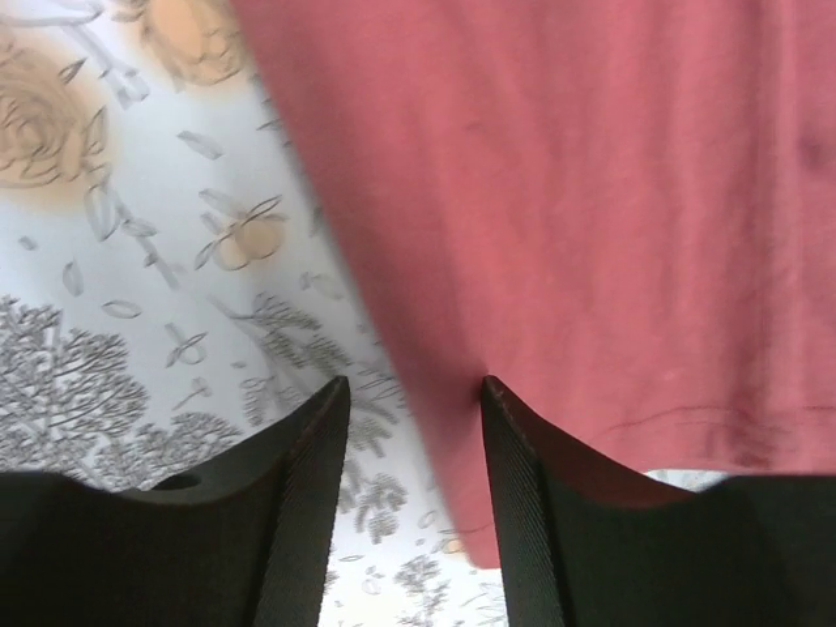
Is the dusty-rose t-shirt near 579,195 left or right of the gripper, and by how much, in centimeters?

4.7 centimeters to the right

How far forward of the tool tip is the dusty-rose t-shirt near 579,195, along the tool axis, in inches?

1.5 inches

